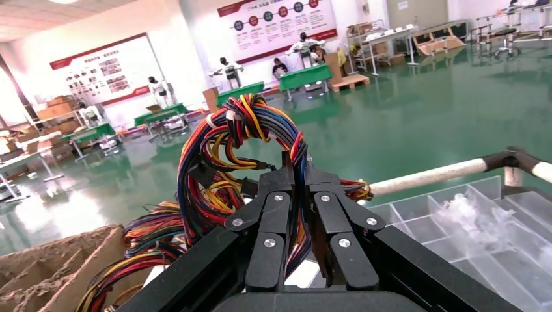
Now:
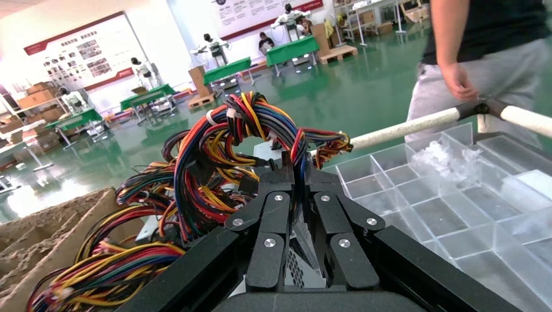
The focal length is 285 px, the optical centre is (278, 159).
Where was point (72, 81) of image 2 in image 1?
[91, 96]
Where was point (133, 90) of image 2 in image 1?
[147, 107]
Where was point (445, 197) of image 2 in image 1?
[474, 259]
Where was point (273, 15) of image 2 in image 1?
[288, 43]
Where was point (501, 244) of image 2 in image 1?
out of view
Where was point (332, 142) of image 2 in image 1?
[352, 191]
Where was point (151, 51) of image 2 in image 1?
[169, 71]
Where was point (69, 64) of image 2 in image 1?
[89, 79]
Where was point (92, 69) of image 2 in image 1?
[111, 85]
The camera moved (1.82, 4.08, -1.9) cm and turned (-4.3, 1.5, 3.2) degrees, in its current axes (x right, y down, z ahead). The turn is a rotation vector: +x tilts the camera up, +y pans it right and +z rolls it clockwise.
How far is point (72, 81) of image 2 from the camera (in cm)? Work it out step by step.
Same point in image 1: (91, 96)
Lens distortion: small
Without the rotation = (91, 96) rotated by (4.3, -1.5, -3.2) degrees = (73, 83)
Shift in y = 83 - 81 = 2 px, too small to triangulate
Estimated depth ~ 561.8 cm
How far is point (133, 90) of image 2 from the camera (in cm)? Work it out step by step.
Same point in image 1: (147, 107)
Lens distortion: small
Without the rotation = (147, 107) rotated by (4.3, -1.5, -3.2) degrees = (132, 92)
Shift in y = 92 - 90 = 2 px, too small to triangulate
Estimated depth ~ 590.1 cm
